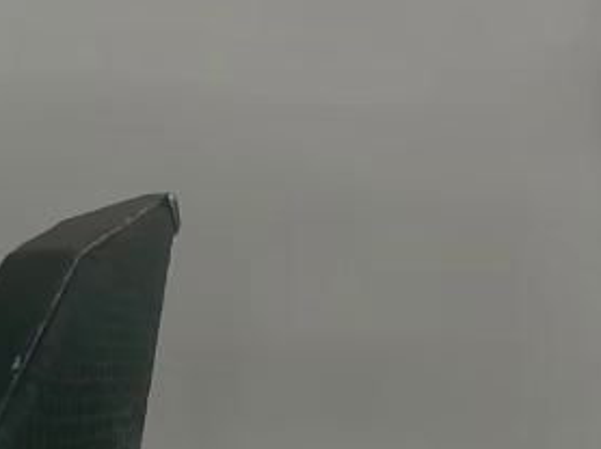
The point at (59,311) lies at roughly 70 mm from the camera.
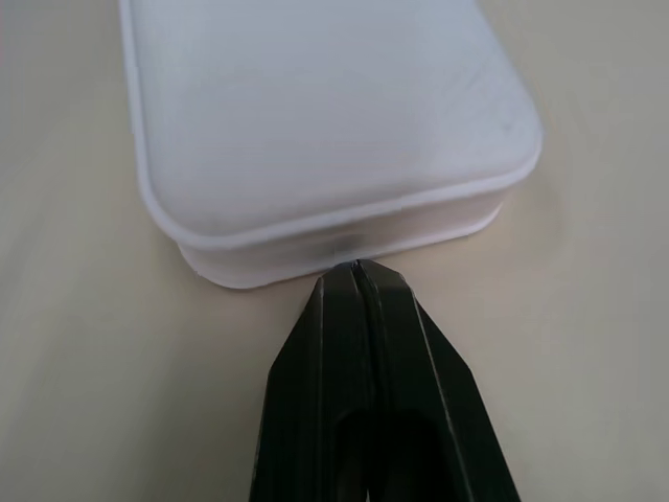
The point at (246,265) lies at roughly 89 mm from the camera.
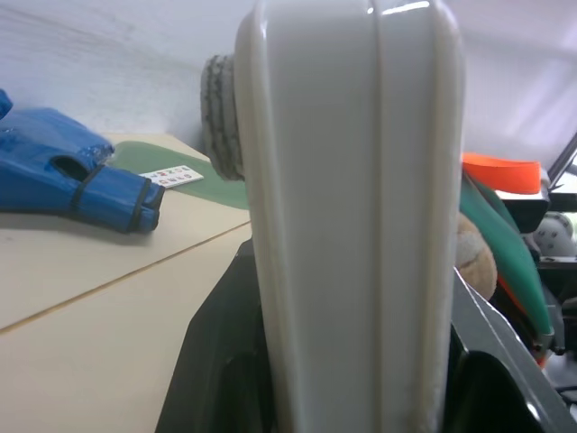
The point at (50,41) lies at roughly 576 mm from the camera.
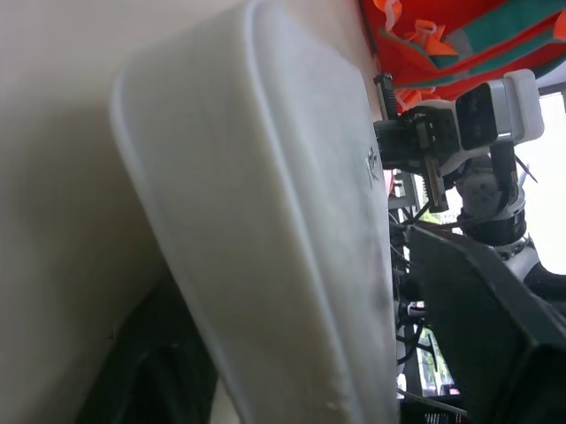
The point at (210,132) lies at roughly 55 mm from the camera.
